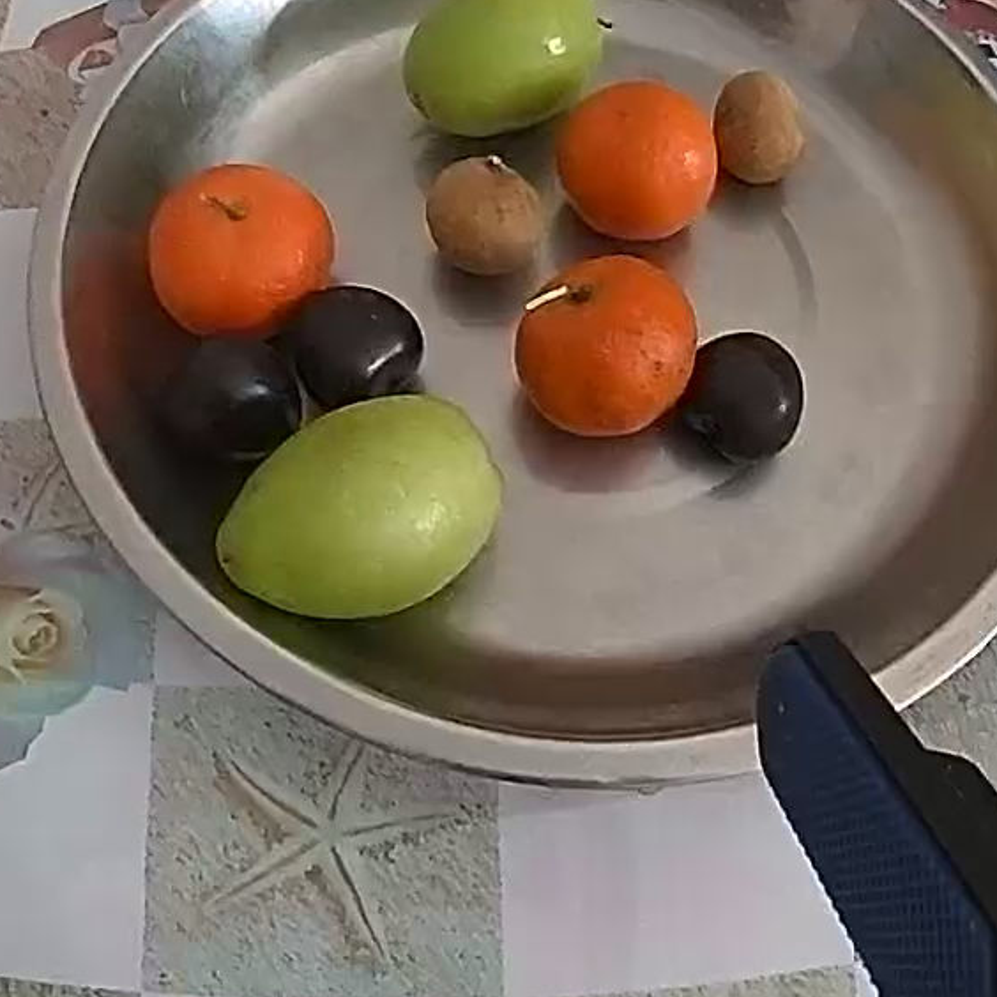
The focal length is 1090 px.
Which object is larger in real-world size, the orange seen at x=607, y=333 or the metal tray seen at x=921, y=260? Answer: metal tray
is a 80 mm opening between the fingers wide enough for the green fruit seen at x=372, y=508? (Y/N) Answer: Y
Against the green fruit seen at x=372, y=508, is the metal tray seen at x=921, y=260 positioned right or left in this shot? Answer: right
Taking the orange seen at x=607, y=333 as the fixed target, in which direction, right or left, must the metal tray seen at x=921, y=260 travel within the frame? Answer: left
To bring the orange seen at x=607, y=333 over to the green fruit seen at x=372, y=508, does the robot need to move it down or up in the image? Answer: down
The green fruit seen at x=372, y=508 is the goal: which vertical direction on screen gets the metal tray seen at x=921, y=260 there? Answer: down
